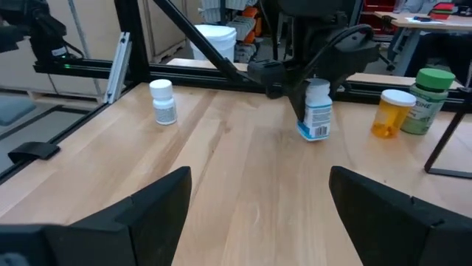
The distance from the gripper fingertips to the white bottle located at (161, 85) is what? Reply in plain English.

Distance from the fingertips to the white bottle located at (161, 85): 300 mm.

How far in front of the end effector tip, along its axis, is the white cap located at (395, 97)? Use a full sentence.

The remaining forward travel before the fingers are even with the white cap located at (395, 97) is 251 mm.

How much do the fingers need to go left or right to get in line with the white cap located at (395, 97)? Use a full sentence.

To be in line with the white cap located at (395, 97), the fingertips should slide 221 mm to the right.

